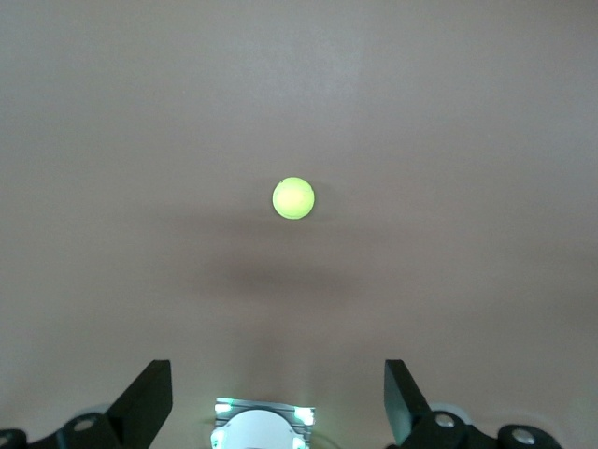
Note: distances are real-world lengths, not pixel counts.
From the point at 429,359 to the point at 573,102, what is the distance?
0.493 metres

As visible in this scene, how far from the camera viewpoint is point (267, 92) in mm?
553

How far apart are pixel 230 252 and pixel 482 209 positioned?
1.415 ft

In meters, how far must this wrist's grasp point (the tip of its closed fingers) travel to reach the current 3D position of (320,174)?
0.450

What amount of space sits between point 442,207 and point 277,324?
354mm

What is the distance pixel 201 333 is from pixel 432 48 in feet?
2.004

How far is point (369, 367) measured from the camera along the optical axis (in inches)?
26.92

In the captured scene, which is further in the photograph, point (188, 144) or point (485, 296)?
point (485, 296)

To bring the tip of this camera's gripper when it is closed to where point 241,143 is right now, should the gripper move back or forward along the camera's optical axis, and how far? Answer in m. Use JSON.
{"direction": "forward", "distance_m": 0.409}

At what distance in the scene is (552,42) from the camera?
53.3 centimetres

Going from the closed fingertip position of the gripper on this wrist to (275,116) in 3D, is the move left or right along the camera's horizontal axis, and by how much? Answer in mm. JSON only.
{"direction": "left", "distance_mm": 31}

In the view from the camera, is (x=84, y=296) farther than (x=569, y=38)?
Yes

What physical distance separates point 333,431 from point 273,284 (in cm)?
34.2

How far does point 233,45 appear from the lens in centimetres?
53.5

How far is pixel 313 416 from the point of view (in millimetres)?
716

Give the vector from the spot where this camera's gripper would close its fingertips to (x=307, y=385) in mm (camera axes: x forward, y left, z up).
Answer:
(532, -22, -241)

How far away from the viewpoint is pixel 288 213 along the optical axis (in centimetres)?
56.8

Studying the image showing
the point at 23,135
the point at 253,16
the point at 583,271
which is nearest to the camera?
the point at 253,16

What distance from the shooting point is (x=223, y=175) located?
588 mm

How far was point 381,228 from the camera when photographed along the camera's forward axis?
2.006 ft

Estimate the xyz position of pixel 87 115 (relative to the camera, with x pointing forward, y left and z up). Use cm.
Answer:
(56.2, 33.6, 17.7)

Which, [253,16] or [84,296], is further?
[84,296]

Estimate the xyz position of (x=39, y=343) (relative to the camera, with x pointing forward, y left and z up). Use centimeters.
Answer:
(67.0, 48.9, -21.5)

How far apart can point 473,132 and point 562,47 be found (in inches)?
6.65

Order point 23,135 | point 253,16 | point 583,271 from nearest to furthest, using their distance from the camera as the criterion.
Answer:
point 253,16
point 23,135
point 583,271

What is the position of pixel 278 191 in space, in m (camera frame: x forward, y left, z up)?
(0.558, 0.035, 0.057)

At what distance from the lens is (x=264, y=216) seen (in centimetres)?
60.6
